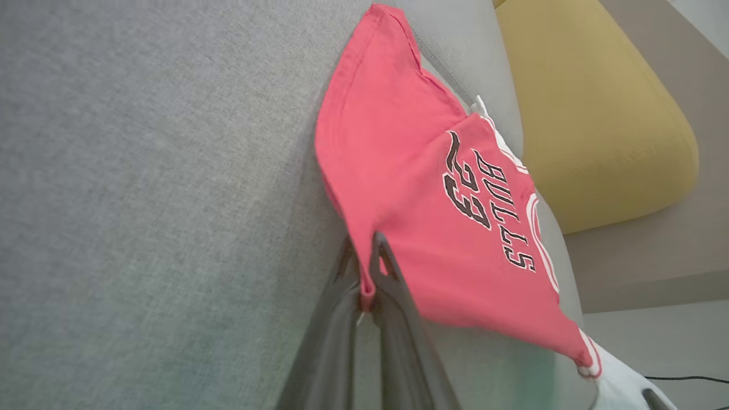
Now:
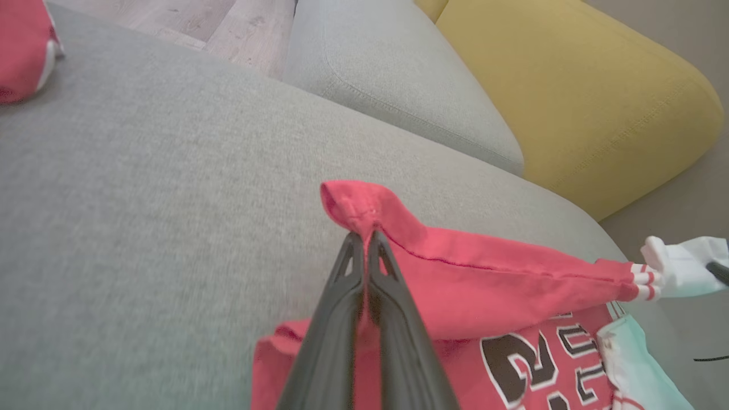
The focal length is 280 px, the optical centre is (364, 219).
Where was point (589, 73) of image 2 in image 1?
[606, 101]
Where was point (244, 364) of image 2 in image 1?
[311, 128]
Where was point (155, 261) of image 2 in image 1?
[271, 42]
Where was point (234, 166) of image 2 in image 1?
[324, 18]
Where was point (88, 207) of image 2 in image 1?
out of view
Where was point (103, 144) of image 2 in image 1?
out of view
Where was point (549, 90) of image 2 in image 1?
[568, 104]
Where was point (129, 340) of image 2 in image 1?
[252, 74]
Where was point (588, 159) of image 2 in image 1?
[574, 172]
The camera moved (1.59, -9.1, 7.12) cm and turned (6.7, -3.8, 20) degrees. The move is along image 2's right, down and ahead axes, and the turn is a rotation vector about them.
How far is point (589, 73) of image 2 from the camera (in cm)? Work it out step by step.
In image 1: (606, 101)
Lens distortion: too large to triangulate
Depth ≈ 63.8 cm
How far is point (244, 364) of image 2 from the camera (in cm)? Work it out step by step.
In image 1: (311, 128)
Lens distortion: small
Without the rotation = (311, 128) rotated by (-6.7, 3.8, -20) degrees = (310, 183)
Parallax in y = 183 − 364 = -181 px
Pixels from centre = 183 − 219 = -36 px
Depth = (focal length × move down − pixels from centre × move ahead) ÷ parallax = (280 × (-9.1) − (-36) × 7.12) ÷ (-181) = (-2548 − (-256.32)) ÷ (-181) = -2291.68 ÷ (-181) = 12.7 cm
